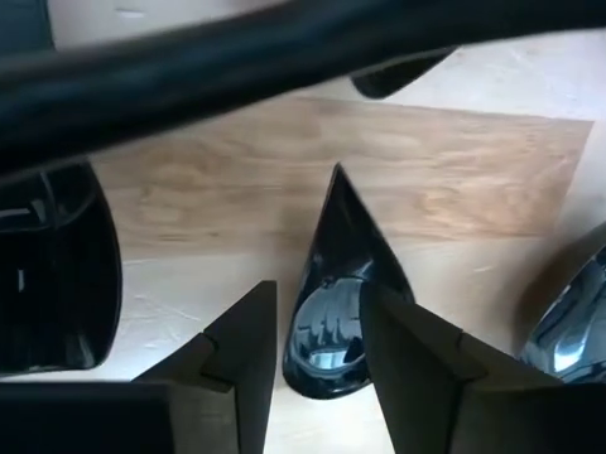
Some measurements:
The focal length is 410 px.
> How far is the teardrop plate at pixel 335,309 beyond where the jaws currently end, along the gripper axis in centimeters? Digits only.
1.5
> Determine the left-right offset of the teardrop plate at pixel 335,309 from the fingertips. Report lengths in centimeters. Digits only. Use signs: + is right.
+0.6
